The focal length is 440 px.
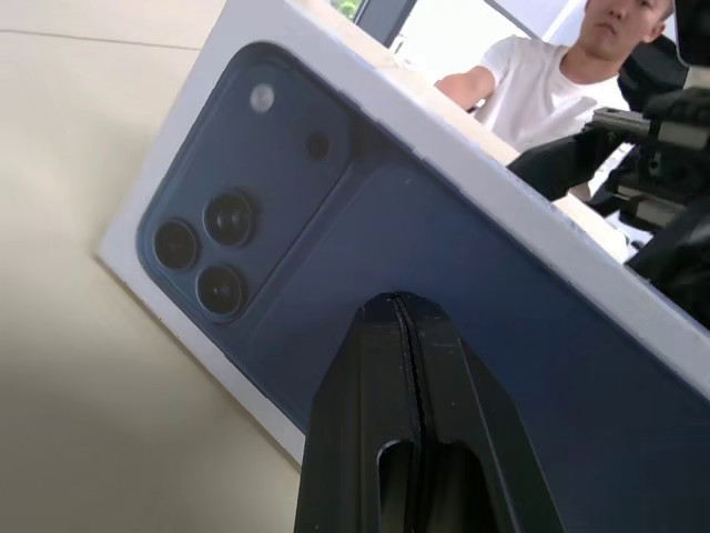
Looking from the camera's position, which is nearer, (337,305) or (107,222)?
(337,305)

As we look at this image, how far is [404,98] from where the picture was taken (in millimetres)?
96

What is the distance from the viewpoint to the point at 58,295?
0.121 m

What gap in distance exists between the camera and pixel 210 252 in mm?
122

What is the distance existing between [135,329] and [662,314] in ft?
0.432

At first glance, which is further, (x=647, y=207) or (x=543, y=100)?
(x=543, y=100)

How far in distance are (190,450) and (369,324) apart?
6.6 cm

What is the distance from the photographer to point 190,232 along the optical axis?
0.406 feet

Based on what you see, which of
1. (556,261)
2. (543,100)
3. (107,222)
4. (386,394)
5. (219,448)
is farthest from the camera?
(543,100)

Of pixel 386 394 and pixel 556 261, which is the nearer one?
pixel 386 394

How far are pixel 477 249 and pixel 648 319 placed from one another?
36 mm

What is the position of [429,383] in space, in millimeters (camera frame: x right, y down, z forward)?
(11, 17, 65)

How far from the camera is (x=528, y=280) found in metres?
0.092

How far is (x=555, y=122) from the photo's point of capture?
0.938 meters

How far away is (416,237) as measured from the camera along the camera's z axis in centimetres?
10.0

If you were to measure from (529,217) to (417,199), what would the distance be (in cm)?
2.4

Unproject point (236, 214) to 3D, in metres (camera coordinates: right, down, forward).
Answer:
(-0.032, -0.014, 0.116)

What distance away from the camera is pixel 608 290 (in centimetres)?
8.8

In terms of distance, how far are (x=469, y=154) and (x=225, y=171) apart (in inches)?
2.47

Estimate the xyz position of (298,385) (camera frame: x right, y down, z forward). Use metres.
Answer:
(-0.015, 0.031, 0.115)

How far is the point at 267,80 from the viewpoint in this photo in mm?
107

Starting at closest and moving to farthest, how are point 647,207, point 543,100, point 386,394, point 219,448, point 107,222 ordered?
point 386,394, point 219,448, point 107,222, point 647,207, point 543,100

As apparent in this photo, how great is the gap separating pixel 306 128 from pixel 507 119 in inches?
38.69
